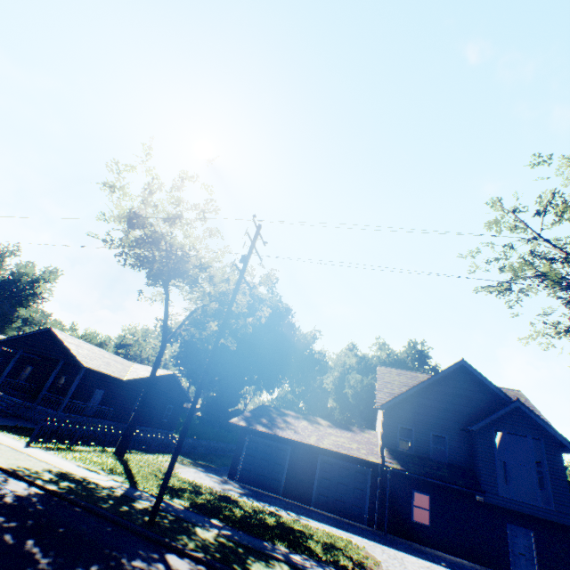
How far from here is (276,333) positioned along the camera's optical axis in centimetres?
5103

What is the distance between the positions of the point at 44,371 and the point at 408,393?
3406 cm

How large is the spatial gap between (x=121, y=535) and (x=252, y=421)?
14516 mm

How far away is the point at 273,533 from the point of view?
1125cm

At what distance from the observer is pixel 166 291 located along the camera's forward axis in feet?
74.7

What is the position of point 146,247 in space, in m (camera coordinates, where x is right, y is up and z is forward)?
(-11.34, 3.10, 23.33)

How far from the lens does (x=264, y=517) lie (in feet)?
42.9

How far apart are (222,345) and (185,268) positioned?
1111 inches

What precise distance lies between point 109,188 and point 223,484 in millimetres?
21728

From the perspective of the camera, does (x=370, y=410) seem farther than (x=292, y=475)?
Yes

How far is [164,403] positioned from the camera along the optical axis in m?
30.8

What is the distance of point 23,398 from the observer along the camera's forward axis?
79.9 feet

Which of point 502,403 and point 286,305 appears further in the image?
point 286,305

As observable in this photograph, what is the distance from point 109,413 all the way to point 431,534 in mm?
25094

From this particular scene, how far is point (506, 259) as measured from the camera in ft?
63.5

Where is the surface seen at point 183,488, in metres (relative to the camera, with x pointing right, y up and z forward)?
(-5.01, -9.99, 13.99)

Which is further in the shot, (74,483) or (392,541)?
(392,541)

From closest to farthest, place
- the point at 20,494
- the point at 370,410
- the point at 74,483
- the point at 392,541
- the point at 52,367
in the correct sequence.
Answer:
the point at 20,494, the point at 74,483, the point at 392,541, the point at 52,367, the point at 370,410

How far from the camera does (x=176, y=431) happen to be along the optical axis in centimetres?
4219

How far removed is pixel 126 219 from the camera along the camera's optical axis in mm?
22891

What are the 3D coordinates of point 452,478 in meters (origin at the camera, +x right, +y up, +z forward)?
(9.90, -11.43, 16.81)

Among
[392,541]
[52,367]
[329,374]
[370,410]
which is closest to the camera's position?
[392,541]

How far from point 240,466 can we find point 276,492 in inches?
120
